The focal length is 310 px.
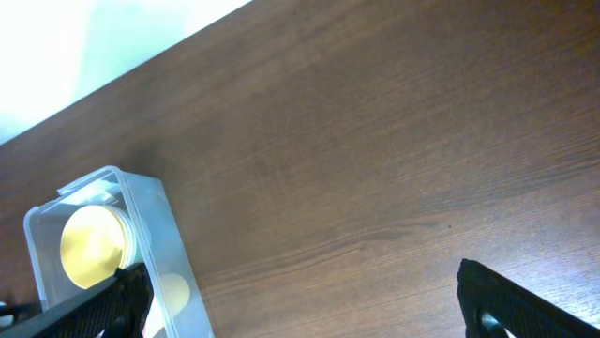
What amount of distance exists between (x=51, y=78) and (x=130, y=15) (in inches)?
7.61

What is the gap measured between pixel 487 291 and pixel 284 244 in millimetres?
371

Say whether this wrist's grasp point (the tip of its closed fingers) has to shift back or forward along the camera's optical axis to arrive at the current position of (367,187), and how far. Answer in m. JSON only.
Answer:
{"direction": "forward", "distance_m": 0.318}

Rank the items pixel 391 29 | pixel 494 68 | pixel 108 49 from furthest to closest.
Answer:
1. pixel 108 49
2. pixel 391 29
3. pixel 494 68

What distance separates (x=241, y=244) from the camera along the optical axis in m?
0.45

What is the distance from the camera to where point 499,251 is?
363 millimetres

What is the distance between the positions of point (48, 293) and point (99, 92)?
0.34m

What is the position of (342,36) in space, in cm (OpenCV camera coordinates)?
(6.6, -19.2, 44.4)

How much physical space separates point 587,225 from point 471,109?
182 millimetres

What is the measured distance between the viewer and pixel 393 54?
0.42 metres

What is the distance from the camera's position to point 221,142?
0.48 metres

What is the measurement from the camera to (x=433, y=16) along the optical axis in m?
0.41

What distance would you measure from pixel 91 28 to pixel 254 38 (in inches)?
9.39

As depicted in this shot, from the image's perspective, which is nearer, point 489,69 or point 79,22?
point 489,69

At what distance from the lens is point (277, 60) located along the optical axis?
0.47 m

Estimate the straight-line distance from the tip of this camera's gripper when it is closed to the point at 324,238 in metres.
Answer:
0.33

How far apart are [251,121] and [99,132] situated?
300mm

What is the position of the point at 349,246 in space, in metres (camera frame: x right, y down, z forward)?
(0.070, 0.106, 0.411)

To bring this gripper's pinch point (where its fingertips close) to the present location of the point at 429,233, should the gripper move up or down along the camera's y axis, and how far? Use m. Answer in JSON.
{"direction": "down", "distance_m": 0.048}

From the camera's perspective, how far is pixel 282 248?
43.6 cm

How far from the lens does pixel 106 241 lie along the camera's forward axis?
449 millimetres

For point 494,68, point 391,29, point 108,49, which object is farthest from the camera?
point 108,49

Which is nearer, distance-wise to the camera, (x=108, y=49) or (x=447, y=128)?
(x=447, y=128)

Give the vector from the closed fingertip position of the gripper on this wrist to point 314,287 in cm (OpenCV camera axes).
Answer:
(2.4, 13.0, 32.3)

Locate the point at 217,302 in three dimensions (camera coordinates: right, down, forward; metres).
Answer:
(-0.120, 0.202, 0.454)

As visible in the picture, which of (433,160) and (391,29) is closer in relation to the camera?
(433,160)

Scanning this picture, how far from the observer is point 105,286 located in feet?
0.25
